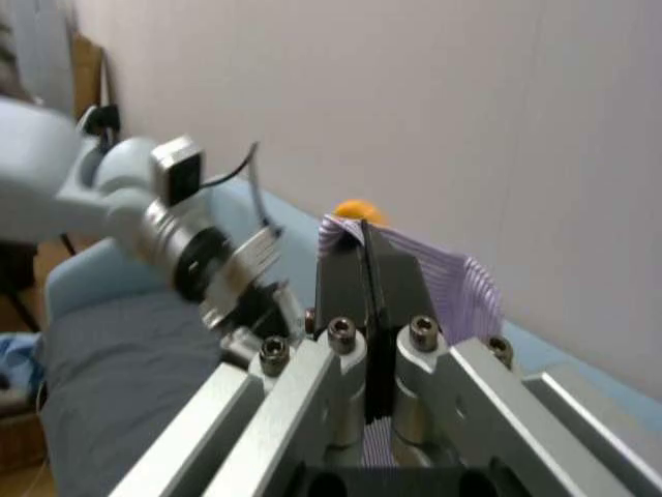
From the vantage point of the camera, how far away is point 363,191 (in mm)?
849

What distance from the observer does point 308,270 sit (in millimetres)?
948

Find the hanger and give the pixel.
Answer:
(355, 209)
